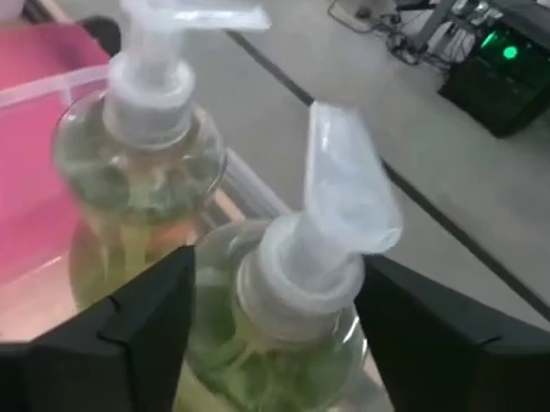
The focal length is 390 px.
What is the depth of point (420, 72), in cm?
236.0
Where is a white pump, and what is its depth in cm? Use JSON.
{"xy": [147, 107], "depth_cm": 10.8}
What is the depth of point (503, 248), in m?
1.594
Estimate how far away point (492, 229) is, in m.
1.649
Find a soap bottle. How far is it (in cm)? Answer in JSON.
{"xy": [140, 154], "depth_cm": 11.8}
